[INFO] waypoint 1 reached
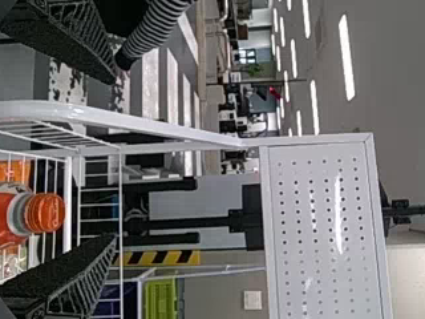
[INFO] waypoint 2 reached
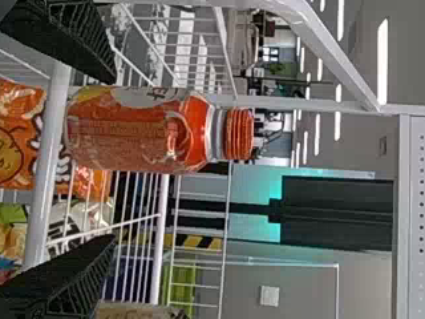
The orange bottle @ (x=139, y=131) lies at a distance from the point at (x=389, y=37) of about 4.65 meters.
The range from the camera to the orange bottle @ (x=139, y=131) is 0.19 meters.
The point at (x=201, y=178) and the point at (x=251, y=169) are 0.37 meters apart.
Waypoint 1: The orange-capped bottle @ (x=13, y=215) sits 0.27 meters from the camera.
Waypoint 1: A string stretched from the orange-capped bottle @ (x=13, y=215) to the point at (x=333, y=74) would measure 5.20 meters.
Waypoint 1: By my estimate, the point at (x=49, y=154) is 0.52 meters from the camera.
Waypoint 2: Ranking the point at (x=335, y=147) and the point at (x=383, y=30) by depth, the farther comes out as the point at (x=335, y=147).
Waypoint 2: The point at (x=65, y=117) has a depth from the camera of 0.20 meters.
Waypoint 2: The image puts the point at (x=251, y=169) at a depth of 2.10 meters.
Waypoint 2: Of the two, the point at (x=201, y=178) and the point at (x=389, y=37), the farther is the point at (x=389, y=37).
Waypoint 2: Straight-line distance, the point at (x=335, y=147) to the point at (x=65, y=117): 6.12 meters.
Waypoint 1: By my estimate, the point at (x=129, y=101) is 2.97 meters from the camera.
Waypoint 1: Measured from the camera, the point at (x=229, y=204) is 2.13 meters away.
